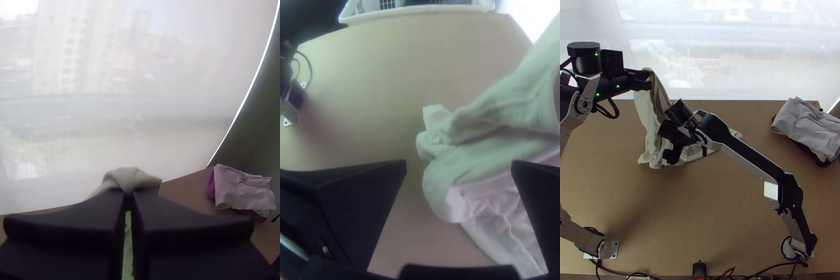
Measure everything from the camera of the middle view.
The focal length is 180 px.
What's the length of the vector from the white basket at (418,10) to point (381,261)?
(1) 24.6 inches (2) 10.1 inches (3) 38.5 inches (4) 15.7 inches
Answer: 1
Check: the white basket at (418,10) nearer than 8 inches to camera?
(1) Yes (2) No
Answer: 2
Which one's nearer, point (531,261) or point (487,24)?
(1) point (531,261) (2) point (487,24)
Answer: 1
